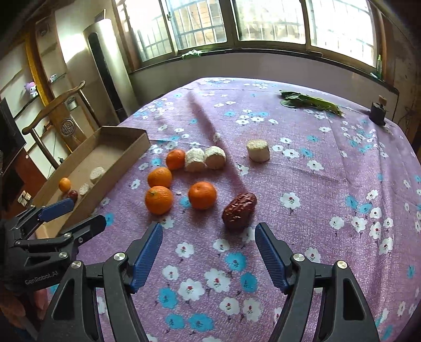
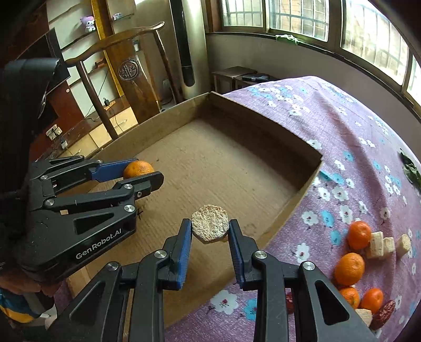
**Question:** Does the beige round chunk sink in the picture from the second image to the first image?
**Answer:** no

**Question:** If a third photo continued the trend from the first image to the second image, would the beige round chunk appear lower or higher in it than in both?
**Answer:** lower

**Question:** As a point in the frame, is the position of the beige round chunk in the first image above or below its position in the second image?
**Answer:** above

